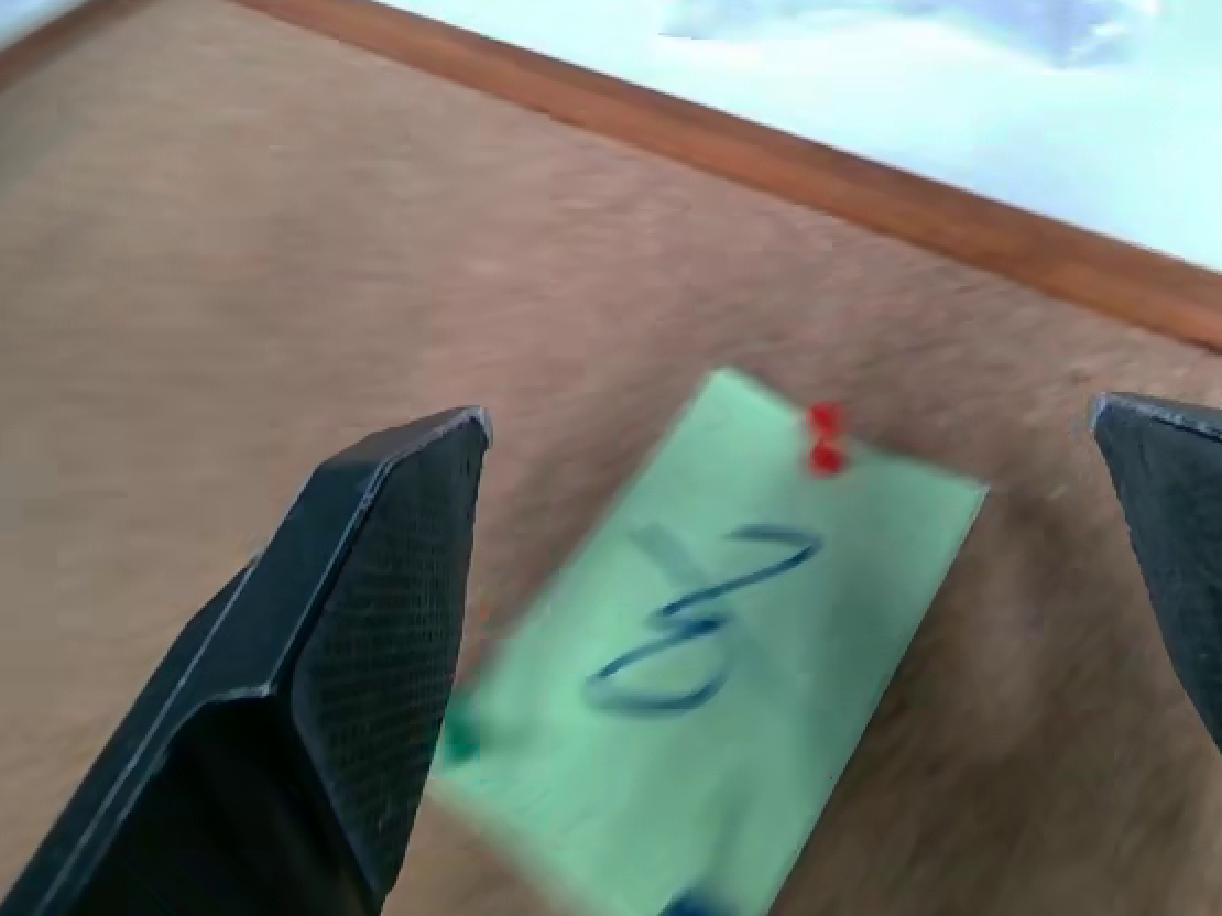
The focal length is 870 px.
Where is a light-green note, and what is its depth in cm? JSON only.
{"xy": [714, 701], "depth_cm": 12.8}
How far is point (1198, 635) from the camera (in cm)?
8.1
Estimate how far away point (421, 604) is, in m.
0.081
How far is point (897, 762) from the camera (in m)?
0.121
